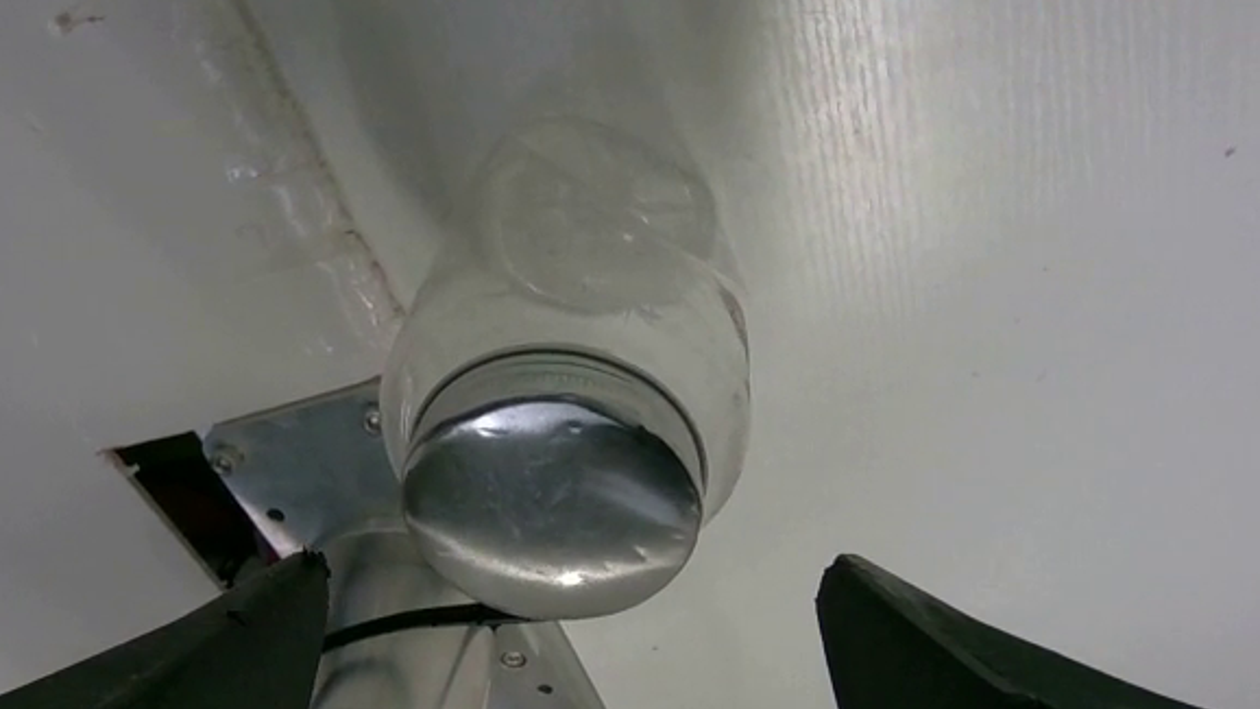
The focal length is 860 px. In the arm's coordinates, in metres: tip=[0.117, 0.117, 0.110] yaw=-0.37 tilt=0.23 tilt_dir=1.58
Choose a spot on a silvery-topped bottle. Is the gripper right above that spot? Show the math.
Silvery-topped bottle: at (561, 459)
Going straight down, the gripper lands at: (570, 568)
Gap right in the image: about -0.001 m
Gap up in the image: about 0.022 m
Image right, in the arm's axes = (cos(yaw), sin(yaw)) = (cos(-0.37), sin(-0.37)) = (0.932, -0.362)
Image up, in the arm's axes = (-sin(yaw), cos(yaw)) = (0.362, 0.932)
Move = gap right * image right + gap up * image up = -0.001 * (0.932, -0.362) + 0.022 * (0.362, 0.932) = (0.007, 0.021) m
Goal = tip + move = (0.117, 0.117) + (0.007, 0.021) = (0.124, 0.138) m
Length of the move = sqrt(0.007^2 + 0.021^2) = 0.022 m
Lined up (within 0.02 m)? 0.022 >= 0.02, so no
